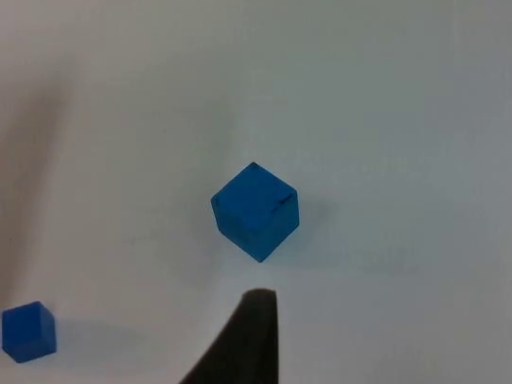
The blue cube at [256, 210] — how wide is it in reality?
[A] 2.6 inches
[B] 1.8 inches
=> [A]
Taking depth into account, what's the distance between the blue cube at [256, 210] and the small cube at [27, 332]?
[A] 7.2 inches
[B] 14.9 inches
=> [A]
